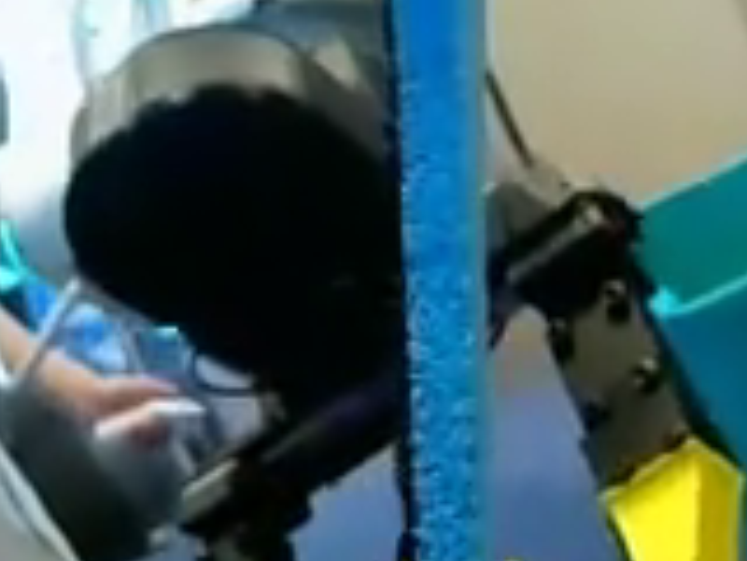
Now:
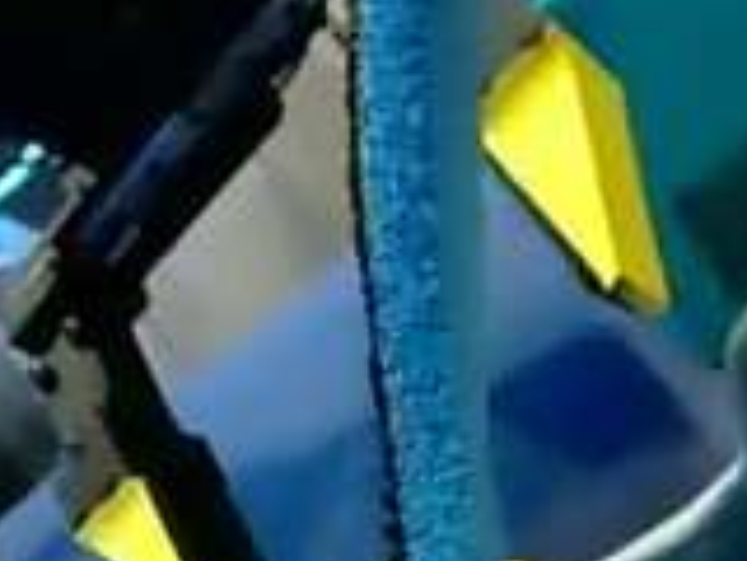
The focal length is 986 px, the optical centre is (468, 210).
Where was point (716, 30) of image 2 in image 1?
out of view
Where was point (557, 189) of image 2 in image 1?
out of view
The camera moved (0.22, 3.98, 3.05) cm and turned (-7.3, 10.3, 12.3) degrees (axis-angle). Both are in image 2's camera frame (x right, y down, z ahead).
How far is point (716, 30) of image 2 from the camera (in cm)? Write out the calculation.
Same point in image 1: out of view, so can't triangulate
Depth by eye: about 31.3 cm
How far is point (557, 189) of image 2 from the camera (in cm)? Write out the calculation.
Same point in image 1: out of view, so can't triangulate
Depth by eye: about 13.8 cm
